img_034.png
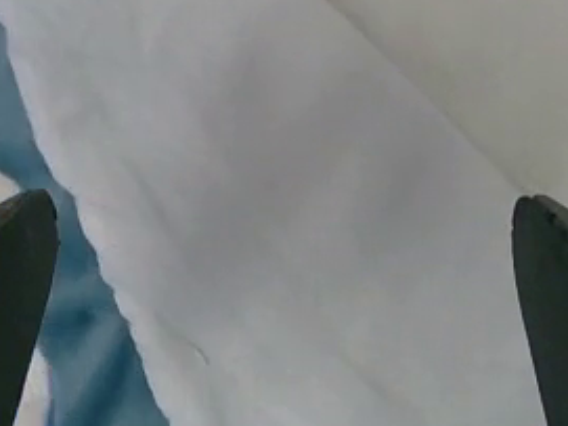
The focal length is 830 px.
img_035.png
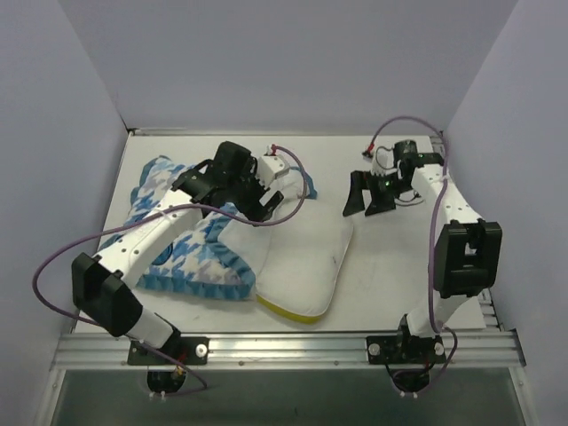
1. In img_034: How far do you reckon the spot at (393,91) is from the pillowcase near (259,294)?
74 mm
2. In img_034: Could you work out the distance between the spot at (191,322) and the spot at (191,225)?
30 mm
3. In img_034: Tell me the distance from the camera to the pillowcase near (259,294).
257 mm
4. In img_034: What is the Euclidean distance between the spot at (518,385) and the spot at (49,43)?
175 mm
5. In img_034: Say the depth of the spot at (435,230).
255 mm
